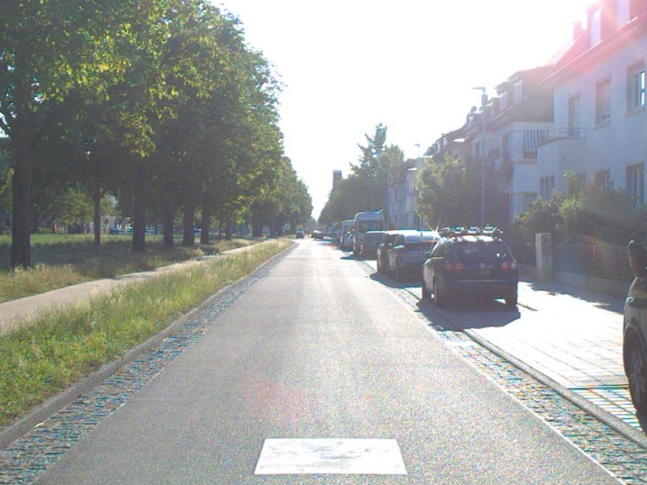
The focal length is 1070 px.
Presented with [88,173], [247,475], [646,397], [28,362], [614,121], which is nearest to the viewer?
[247,475]

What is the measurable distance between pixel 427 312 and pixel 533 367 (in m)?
8.73

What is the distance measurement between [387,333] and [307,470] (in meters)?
10.5

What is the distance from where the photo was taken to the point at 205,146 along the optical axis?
179ft

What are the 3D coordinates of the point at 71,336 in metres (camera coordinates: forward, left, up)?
(14.29, 3.36, -1.19)

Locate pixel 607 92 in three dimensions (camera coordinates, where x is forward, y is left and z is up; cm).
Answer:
(3688, -987, 496)

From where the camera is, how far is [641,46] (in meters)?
32.8

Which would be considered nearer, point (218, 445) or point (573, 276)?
point (218, 445)

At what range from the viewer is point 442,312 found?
854 inches

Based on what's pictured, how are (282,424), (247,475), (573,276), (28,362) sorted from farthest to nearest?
(573,276) → (28,362) → (282,424) → (247,475)

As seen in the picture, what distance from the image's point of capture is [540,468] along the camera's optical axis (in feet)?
23.6

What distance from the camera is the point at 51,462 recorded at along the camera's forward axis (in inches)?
297

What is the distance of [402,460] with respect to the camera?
737 centimetres

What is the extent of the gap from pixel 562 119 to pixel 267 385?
112 feet

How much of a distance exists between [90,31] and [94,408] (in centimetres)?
1018

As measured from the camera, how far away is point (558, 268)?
3121cm

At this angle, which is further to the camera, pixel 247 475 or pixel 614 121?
pixel 614 121

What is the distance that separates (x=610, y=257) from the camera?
25.9 metres

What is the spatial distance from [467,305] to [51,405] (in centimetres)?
1468

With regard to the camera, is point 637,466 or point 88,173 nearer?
point 637,466

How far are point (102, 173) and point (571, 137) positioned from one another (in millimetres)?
17784

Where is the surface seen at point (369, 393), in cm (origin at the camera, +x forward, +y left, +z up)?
(1053, -45, -143)

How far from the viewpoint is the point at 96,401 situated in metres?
10.3
